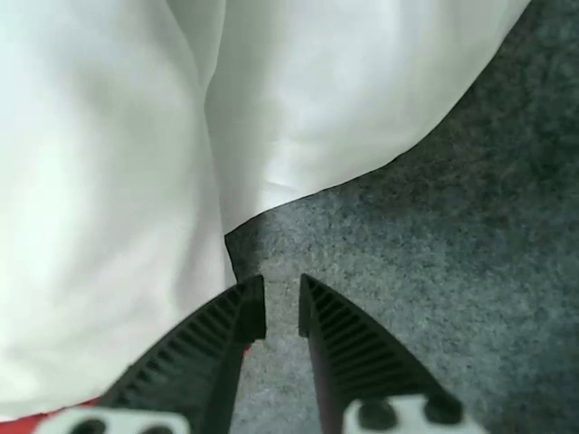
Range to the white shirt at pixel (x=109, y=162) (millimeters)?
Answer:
98 millimeters
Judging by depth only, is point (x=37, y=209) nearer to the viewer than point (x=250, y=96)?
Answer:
yes
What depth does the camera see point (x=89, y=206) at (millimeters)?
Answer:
104 millimeters
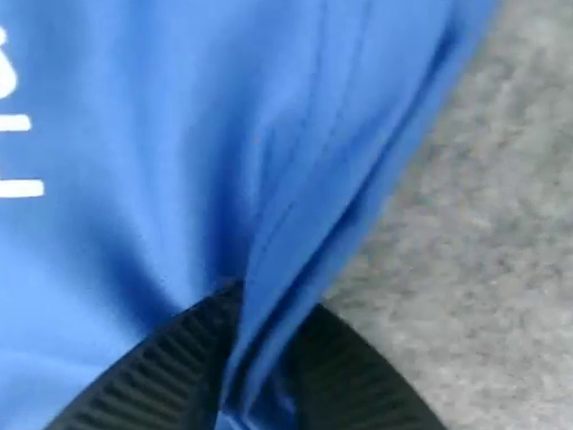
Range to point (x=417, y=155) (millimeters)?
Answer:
98 millimeters
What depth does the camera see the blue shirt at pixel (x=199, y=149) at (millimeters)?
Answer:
98 millimeters
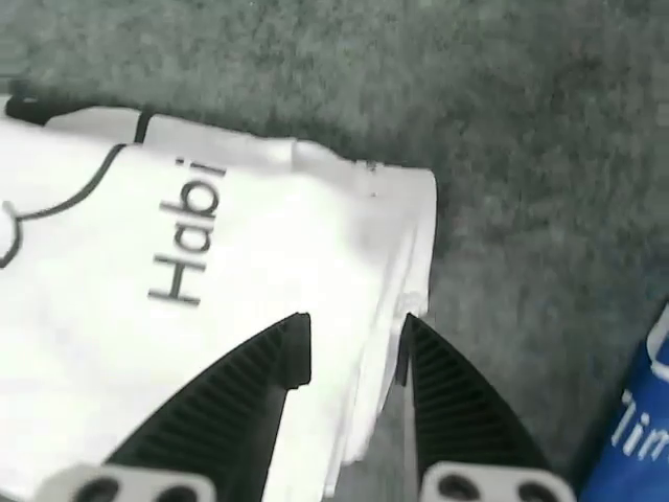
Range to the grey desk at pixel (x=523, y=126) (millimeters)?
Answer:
184 millimeters
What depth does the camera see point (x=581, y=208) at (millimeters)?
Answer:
191 millimeters
